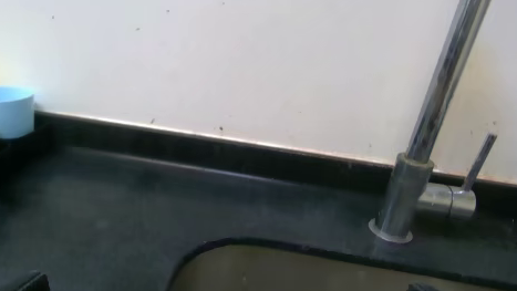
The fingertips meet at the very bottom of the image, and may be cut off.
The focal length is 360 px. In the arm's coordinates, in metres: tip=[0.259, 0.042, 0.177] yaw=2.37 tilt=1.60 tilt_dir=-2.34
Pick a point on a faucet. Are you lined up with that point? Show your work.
Faucet: at (414, 195)
Spot straight below the gripper: below the picture
Error right in the picture ≈ 0.198 m
Error up in the picture ≈ 0.260 m
Picture right, in the arm's axes = (cos(yaw), sin(yaw)) = (cos(2.37), sin(2.37)) = (-0.717, 0.697)
Picture up, in the arm's axes = (-sin(yaw), cos(yaw)) = (-0.697, -0.717)
Move = error right × picture right + error up × picture up = 0.198 × (-0.717, 0.697) + 0.260 × (-0.697, -0.717) = (-0.323, -0.048) m
Goal = tip + move = (0.259, 0.042) + (-0.323, -0.048) = (-0.064, -0.006) m
Distance to move = √((-0.323)² + (-0.048)²) = 0.327 m
Lined up (within 0.02 m)? 0.327 ≥ 0.02, so no
